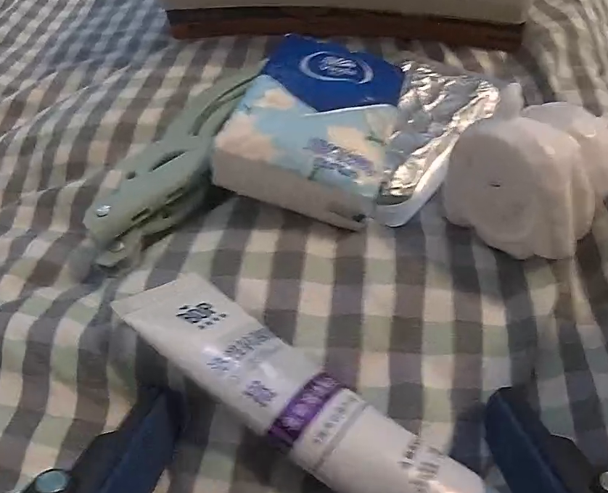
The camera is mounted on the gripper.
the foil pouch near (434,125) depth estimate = 6.5 inches
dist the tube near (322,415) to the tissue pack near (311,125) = 3.4 inches
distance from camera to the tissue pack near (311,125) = 5.3 inches
